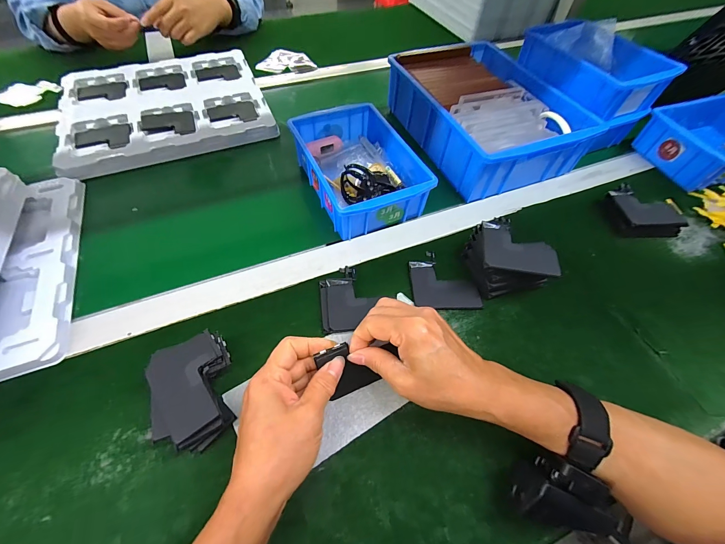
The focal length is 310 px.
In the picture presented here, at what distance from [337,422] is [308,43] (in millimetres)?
828

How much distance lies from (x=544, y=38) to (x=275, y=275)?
0.54 m

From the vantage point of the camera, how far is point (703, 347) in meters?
0.33

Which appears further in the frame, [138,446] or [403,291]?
[403,291]

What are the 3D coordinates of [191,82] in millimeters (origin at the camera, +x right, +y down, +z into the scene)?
(-313, -346, 576)

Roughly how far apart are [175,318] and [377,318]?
0.753 ft

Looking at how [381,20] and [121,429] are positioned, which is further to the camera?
[381,20]

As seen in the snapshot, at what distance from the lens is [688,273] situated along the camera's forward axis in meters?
0.38

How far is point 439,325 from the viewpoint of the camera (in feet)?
0.80

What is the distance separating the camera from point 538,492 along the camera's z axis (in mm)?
220

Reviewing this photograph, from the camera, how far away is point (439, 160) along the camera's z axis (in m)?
0.48

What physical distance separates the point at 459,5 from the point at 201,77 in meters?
0.60

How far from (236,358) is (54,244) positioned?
273 mm

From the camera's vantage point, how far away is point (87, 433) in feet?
0.90

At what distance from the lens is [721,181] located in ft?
1.58

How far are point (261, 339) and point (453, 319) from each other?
0.21 meters

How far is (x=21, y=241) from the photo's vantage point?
38.0cm

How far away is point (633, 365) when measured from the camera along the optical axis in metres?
0.33

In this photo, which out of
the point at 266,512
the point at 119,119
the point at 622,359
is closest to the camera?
the point at 266,512

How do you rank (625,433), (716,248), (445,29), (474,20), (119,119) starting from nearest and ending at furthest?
(625,433) < (716,248) < (119,119) < (474,20) < (445,29)

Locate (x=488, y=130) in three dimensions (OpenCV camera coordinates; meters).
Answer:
(0.169, -0.189, 0.422)

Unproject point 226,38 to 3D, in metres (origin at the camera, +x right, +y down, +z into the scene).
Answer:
(-0.319, -0.544, 0.734)

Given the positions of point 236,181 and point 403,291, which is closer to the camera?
point 403,291
